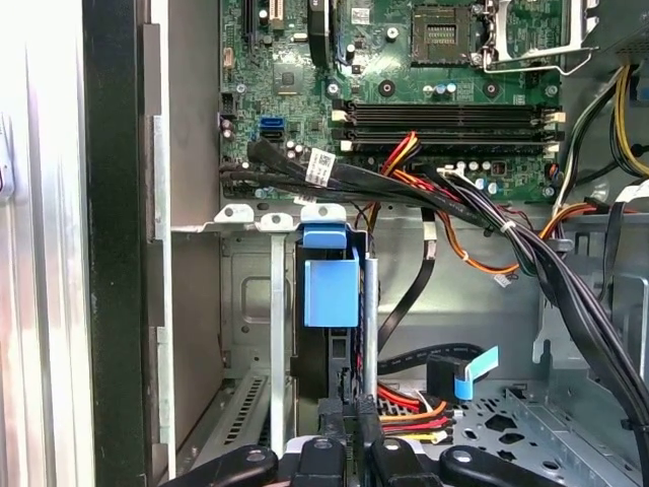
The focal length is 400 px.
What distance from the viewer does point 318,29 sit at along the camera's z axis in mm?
223

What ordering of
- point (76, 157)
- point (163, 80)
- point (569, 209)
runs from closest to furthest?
point (163, 80) → point (569, 209) → point (76, 157)

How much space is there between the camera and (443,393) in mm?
134

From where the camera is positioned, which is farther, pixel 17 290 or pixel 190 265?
pixel 17 290

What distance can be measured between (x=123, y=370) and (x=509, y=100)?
29.3cm

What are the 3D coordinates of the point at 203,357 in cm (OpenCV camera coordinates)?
(-7.6, 7.0, 25.6)

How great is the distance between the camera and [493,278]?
0.312 metres

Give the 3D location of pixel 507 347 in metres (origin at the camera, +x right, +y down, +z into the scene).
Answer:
(0.146, 0.079, 0.316)

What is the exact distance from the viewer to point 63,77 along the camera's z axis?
1.005 ft

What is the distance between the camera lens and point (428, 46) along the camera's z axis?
0.285m

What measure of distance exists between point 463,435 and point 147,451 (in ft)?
0.631

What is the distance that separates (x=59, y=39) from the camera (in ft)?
0.999

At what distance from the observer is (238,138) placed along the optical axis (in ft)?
0.956

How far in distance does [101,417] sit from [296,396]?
0.072 meters

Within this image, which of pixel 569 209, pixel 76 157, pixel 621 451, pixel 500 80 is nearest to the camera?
pixel 621 451

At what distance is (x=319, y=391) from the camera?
16.4cm

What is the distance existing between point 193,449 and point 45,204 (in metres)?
0.231

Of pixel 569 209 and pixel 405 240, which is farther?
pixel 405 240

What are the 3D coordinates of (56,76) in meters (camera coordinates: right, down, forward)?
(-0.205, -0.132, 0.306)

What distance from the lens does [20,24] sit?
30.4cm

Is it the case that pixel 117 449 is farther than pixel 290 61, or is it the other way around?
pixel 290 61

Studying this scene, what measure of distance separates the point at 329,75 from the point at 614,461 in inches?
11.71

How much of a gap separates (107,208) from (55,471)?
31.0 cm
